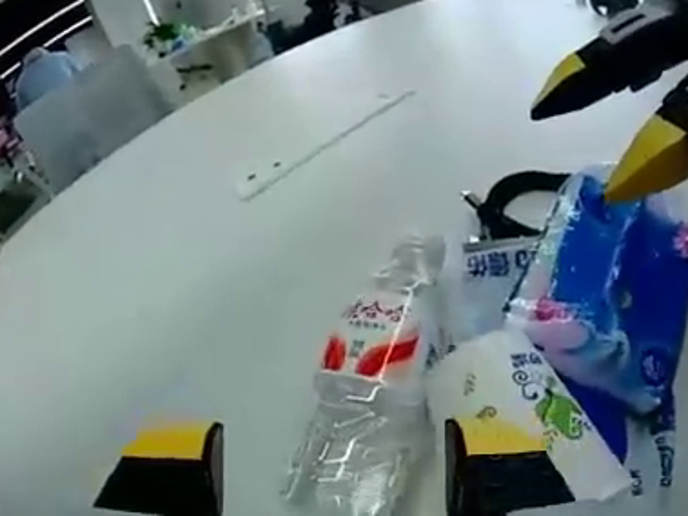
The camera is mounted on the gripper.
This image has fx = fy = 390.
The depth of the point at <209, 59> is 156.3 in.
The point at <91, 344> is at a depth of 12.0 in.
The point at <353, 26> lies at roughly 40.0 in from the camera.
